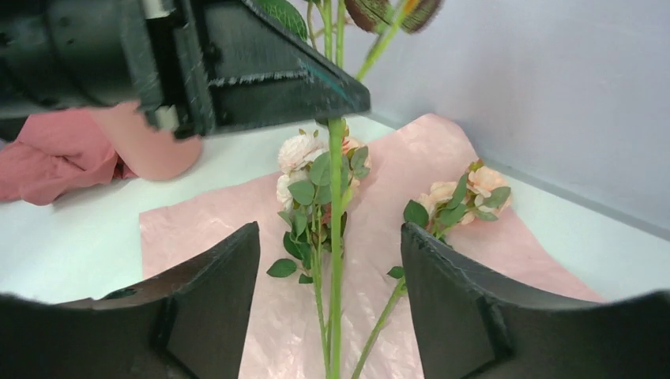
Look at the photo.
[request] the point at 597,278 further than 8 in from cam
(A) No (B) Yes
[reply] B
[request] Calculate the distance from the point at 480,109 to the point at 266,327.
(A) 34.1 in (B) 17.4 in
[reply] B
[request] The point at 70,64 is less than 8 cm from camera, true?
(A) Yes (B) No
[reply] B
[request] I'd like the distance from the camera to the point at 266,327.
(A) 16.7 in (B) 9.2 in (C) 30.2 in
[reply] A
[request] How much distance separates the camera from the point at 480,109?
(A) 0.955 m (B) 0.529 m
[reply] B
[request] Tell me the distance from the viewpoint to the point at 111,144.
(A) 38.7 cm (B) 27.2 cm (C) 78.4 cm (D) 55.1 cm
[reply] D
